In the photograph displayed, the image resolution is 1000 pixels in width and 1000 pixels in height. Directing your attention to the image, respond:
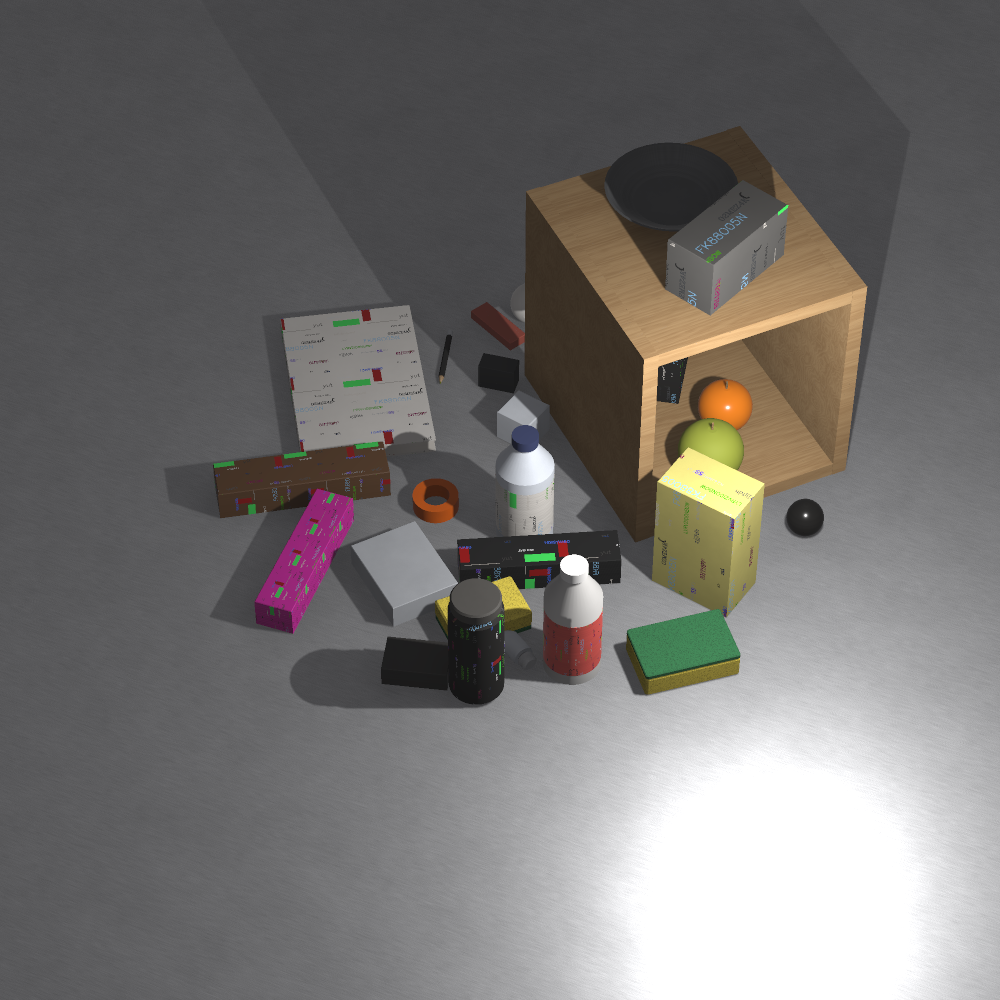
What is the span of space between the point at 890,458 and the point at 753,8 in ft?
2.788

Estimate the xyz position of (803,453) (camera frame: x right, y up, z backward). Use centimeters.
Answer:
(35.2, 5.4, -354.3)

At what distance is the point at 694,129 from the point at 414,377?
59.3 centimetres

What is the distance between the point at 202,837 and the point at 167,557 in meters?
0.398

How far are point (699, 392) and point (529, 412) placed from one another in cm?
21.2

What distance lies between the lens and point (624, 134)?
3.957 meters

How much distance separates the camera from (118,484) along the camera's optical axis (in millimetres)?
3534

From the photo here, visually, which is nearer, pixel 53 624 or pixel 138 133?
pixel 53 624

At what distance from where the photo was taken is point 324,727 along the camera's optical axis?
3289mm

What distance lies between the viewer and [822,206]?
386.2 centimetres

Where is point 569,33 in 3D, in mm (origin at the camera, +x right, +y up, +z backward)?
(93, 626, -4099)

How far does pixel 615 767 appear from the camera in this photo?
10.669ft

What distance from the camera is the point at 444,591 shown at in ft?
11.113

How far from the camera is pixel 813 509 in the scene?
11.323ft

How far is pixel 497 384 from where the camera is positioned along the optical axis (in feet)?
11.911

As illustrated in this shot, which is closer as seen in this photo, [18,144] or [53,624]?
[53,624]

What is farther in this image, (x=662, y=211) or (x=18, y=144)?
(x=18, y=144)
